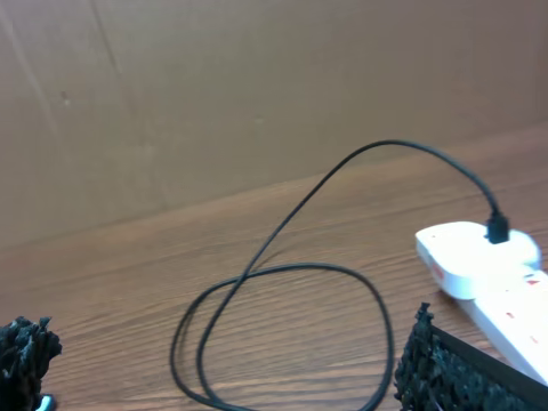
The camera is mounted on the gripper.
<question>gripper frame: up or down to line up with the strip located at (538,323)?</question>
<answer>It's down in the gripper's frame.</answer>
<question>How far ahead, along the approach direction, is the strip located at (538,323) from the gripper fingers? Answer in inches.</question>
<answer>Approximately 5 in.</answer>
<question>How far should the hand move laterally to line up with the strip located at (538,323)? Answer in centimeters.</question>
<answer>It comes to 21 cm right.</answer>
